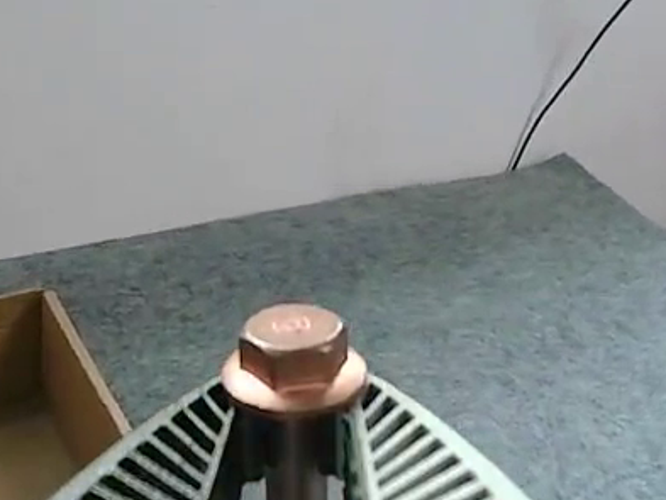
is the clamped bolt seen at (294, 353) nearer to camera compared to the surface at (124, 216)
yep
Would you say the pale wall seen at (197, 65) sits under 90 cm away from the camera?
yep
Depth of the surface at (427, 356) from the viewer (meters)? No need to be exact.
about 0.51 m
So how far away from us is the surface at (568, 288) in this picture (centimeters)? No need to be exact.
about 62 cm
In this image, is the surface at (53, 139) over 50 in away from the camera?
nope
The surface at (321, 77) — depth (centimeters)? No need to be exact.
about 65 cm
